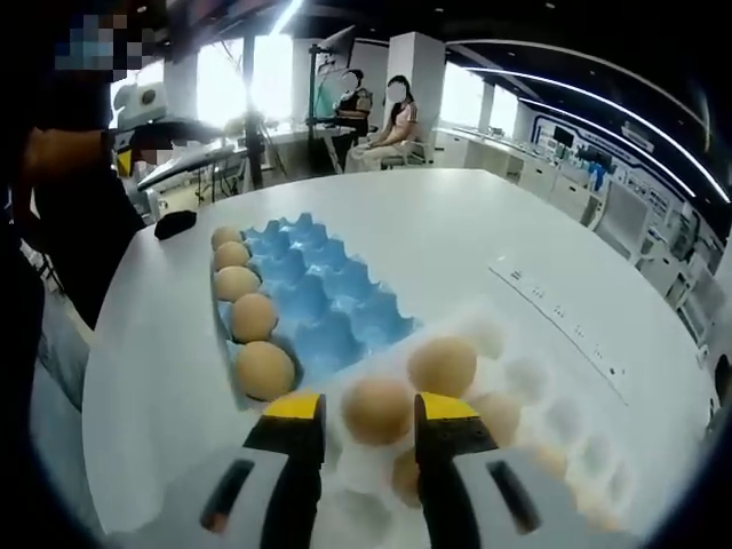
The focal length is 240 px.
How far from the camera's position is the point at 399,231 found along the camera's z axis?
35.8 cm

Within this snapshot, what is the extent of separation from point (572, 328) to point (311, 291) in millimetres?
311

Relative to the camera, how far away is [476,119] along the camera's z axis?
4.423m

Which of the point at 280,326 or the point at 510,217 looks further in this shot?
the point at 510,217

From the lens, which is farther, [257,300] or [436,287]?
[436,287]

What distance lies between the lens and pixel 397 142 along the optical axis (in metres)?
1.837

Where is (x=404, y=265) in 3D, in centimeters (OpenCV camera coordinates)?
(4.4, -1.8, 29.1)

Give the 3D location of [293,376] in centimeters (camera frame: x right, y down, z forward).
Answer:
(-4.8, 6.2, 14.2)

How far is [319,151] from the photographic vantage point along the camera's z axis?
1.815 meters

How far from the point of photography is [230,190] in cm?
178.5

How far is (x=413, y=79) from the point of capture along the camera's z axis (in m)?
2.820

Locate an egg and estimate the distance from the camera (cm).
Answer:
(376,410), 11.8 cm

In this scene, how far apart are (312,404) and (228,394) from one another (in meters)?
0.112

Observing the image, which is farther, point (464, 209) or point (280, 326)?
point (464, 209)

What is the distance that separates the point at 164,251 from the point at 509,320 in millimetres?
518

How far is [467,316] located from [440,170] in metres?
0.645

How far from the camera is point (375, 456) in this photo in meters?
0.108

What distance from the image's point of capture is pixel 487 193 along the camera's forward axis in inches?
22.31
